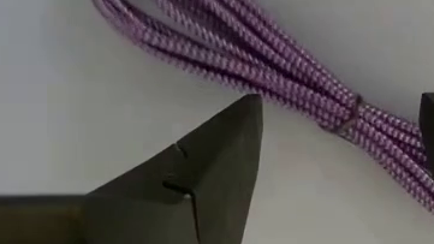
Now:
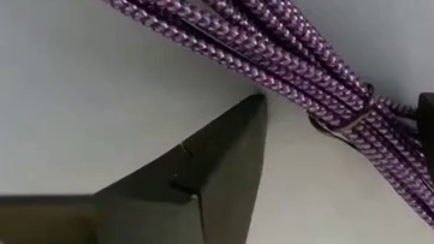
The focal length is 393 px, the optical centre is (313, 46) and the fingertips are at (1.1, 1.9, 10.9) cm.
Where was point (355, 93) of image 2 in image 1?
[342, 105]
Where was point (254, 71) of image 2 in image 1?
[260, 92]
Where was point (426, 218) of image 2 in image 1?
[424, 205]
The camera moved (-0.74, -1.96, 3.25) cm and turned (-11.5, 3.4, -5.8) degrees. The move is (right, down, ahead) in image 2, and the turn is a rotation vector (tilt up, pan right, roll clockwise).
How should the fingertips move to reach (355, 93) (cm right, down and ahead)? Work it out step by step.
Same point in image 1: (342, 105)
Lens distortion: small
Corrected for the turn = (342, 105) rotated by (11.5, -3.4, 5.8) degrees = (316, 27)
Parallax in y = 27 - 93 = -66 px
Pixels from centre = 27 - 46 = -19 px
Depth = (focal length * move down - pixels from centre * move ahead) / parallax = (393 * (-1.96) - (-19) * 3.25) / (-66) = (-770.28 - (-61.75)) / (-66) = -708.53 / (-66) = 10.7 cm
Right of the camera = (x - centre x) * depth / focal length = (355 - 313) * 10.7 / 393 = 1.1 cm
Down from the camera = (y - centre y) * depth / focal length = (93 - 46) * 10.7 / 393 = 1.3 cm
Offset = (right, down, depth) - fingertips = (1.1, 1.3, 10.7) - (1.1, 1.9, 10.9) = (0.0, -0.6, -0.2) cm
Between the fingers? yes
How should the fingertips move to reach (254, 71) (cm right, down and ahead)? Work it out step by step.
Same point in image 1: (260, 92)
Lens distortion: small
Corrected for the turn = (260, 92) rotated by (11.5, -3.4, 5.8) degrees = (236, 6)
Parallax in y = 6 - 71 = -65 px
Pixels from centre = 6 - 46 = -40 px
Depth = (focal length * move down - pixels from centre * move ahead) / parallax = (393 * (-1.96) - (-40) * 3.25) / (-65) = (-770.28 - (-130)) / (-65) = -640.28 / (-65) = 9.9 cm
Right of the camera = (x - centre x) * depth / focal length = (254 - 313) * 9.9 / 393 = -1.5 cm
Down from the camera = (y - centre y) * depth / focal length = (71 - 46) * 9.9 / 393 = 0.6 cm
Offset = (right, down, depth) - fingertips = (-1.5, 0.6, 9.9) - (1.1, 1.9, 10.9) = (-2.6, -1.3, -1.0) cm
Between the fingers? maybe
